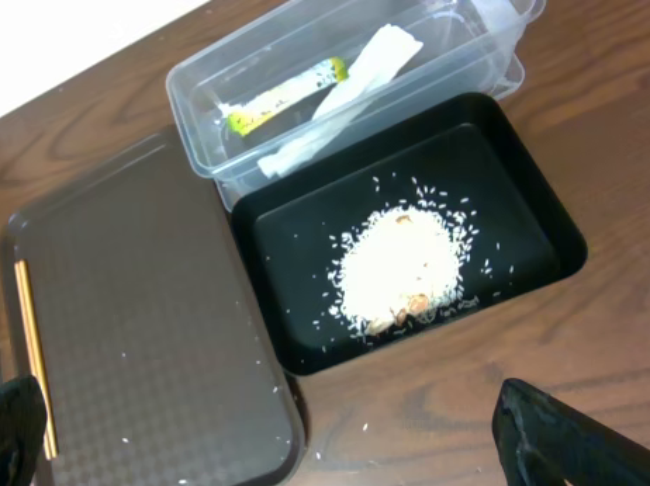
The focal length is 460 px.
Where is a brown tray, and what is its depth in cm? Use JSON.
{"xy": [175, 433], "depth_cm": 46.2}
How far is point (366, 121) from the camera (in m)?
0.43
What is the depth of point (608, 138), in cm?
40.5
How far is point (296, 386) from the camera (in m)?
0.44
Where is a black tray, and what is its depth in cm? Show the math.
Location: (453, 148)
Endpoints: (255, 286), (541, 175)
Size in the image = sqrt((541 - 255)**2 + (286 - 175)**2) = 307 px
Real size ~ 27.9 cm
Distance from the camera = focal length * real size / size in the image = 460 * 27.9 / 307 = 41.8 cm
